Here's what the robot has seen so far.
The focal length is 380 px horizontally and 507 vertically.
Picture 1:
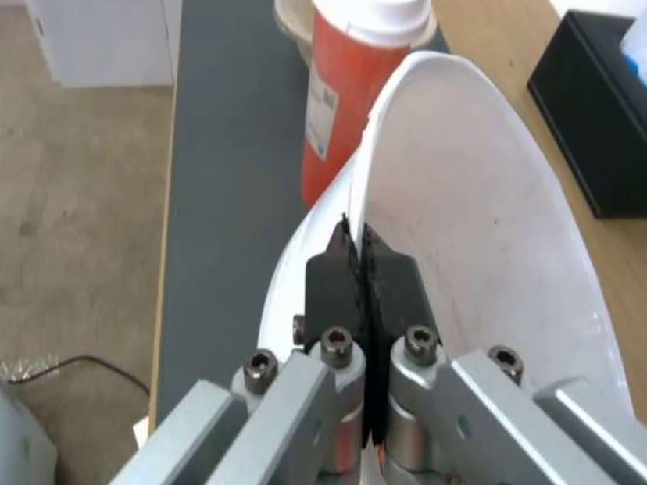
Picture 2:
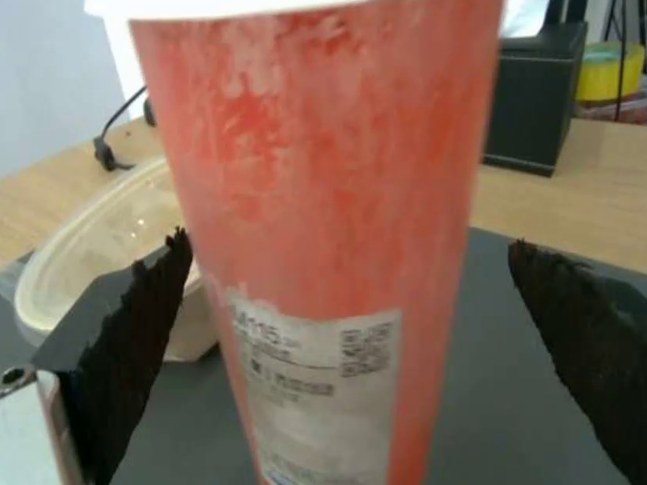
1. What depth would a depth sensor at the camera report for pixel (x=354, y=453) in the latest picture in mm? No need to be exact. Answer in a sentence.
The camera's distance to pixel (x=354, y=453) in the latest picture comes out to 92 millimetres.
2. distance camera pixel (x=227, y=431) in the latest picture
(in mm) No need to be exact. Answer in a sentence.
Pixel (x=227, y=431) in the latest picture lies at roughly 215 millimetres from the camera.
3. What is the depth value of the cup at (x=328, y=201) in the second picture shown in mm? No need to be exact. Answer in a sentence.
Seen from the camera, the cup at (x=328, y=201) in the second picture shown lies at a depth of 61 millimetres.
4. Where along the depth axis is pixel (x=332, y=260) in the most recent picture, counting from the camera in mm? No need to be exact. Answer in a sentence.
Pixel (x=332, y=260) in the most recent picture sits 66 millimetres from the camera.
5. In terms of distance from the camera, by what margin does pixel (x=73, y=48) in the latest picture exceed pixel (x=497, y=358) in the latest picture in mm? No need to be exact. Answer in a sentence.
How much farther pixel (x=73, y=48) in the latest picture is than pixel (x=497, y=358) in the latest picture from the camera: 718 millimetres.
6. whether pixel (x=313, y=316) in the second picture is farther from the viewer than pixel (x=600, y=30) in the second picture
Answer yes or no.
no
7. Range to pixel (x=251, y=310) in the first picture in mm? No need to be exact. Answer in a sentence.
The camera depth at pixel (x=251, y=310) in the first picture is 341 millimetres.
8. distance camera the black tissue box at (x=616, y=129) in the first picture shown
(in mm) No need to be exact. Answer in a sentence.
The camera sees the black tissue box at (x=616, y=129) in the first picture shown at a depth of 455 millimetres.
